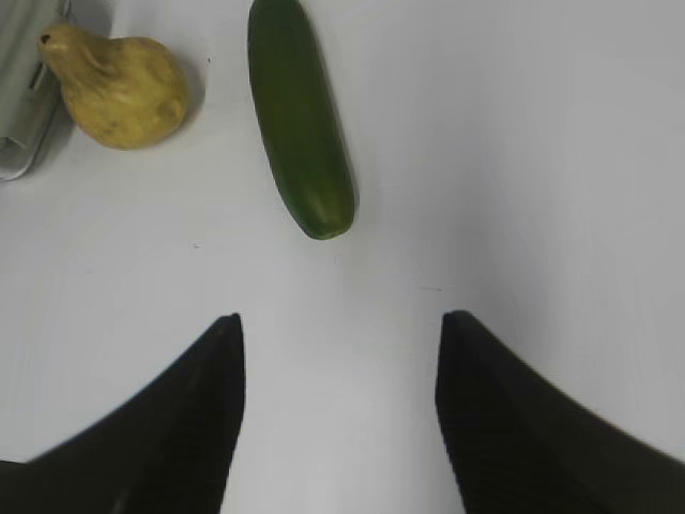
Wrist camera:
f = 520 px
Would pulling the yellow pear toward the cucumber mean dragging it to the right in the image?

Yes.

Measured horizontally, which is nearer the right border of the photo: the yellow pear or the cucumber?

The cucumber.

